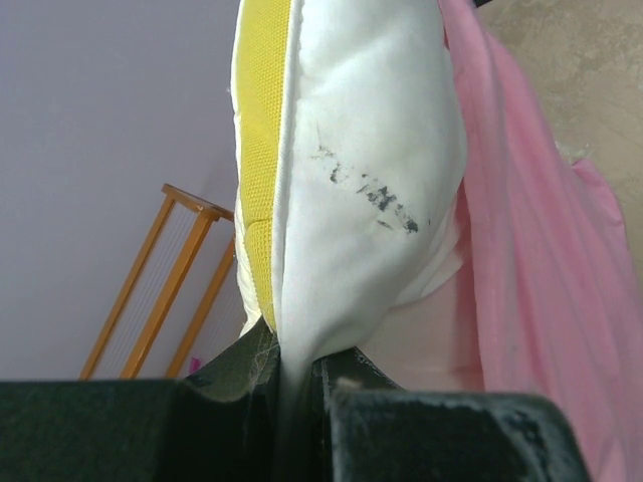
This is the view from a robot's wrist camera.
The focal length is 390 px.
Q: Which is nearer in depth, the spot at pixel (x=456, y=460) or the spot at pixel (x=89, y=139)?
1. the spot at pixel (x=456, y=460)
2. the spot at pixel (x=89, y=139)
A: 1
Q: Is the spot at pixel (x=269, y=24) out past 7cm from the camera?
1. Yes
2. No
A: 1
Q: Next: depth of the spot at pixel (x=597, y=111) minus depth of the spot at pixel (x=299, y=169).
1. 80.2cm
2. 41.8cm
A: 2
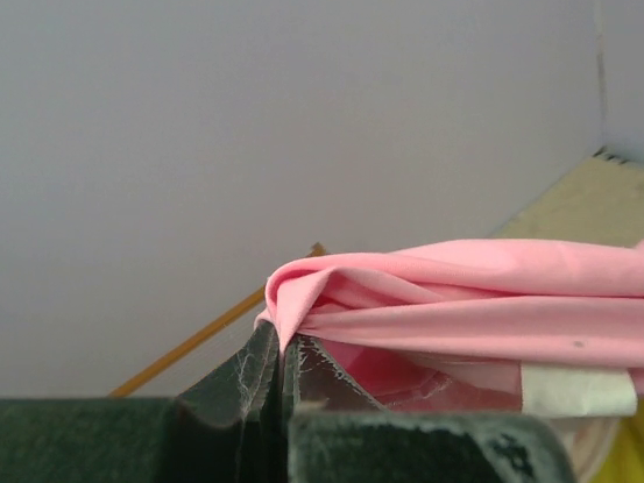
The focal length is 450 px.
Q: Which is nearer in depth, the spot at pixel (x=84, y=107) or the spot at pixel (x=434, y=171)?
1. the spot at pixel (x=434, y=171)
2. the spot at pixel (x=84, y=107)
A: 2
Q: Is the spot at pixel (x=115, y=177) out past 70cm from the camera?
1. No
2. Yes
A: 1
Q: Next: depth of the spot at pixel (x=200, y=169) minus depth of the spot at pixel (x=2, y=168).
1. 5.8cm
2. 10.2cm
A: 2
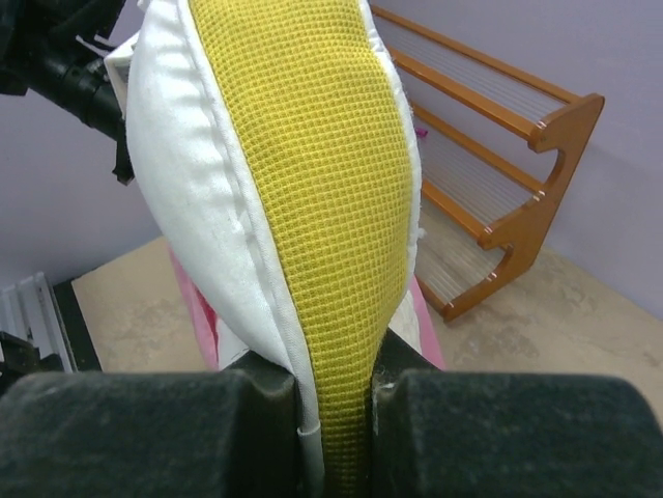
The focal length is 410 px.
Q: Which is nearer in depth, the spot at pixel (x=534, y=335) or the spot at pixel (x=367, y=257)?
1. the spot at pixel (x=534, y=335)
2. the spot at pixel (x=367, y=257)
A: 2
Q: Is the spot at pixel (x=194, y=88) out past 19cm from the camera?
1. Yes
2. No
A: 2
Q: Next: depth of the spot at pixel (x=41, y=328) minus depth of the spot at pixel (x=625, y=363).
1. 58.1cm
2. 33.0cm
3. 10.7cm
4. 18.8cm
A: 3
